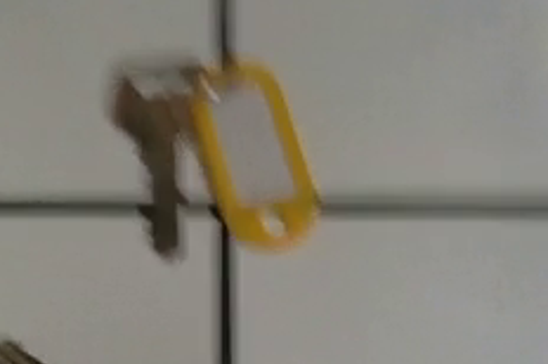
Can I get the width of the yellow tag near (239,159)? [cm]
2.4 cm
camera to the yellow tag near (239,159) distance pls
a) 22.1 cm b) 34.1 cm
a)
